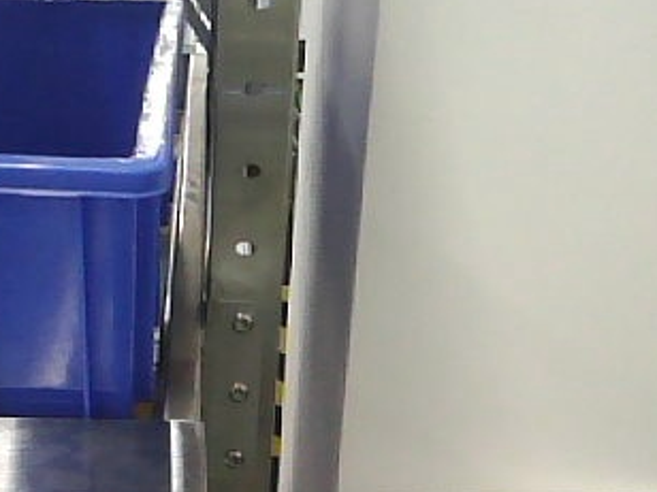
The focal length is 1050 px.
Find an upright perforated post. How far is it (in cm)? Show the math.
Location: (246, 226)
Edge pixels: (207, 247), (288, 251)
Span in the image = √((288 − 207)² + (251 − 247)²) = 81 px
Actual span ≈ 5.4 cm
Distance = focal length × actual span / span in the image = 1050 × 5.4 / 81 = 70.0 cm
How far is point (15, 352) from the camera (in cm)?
56.1
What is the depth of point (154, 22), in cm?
89.3
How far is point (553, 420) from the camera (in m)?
0.81
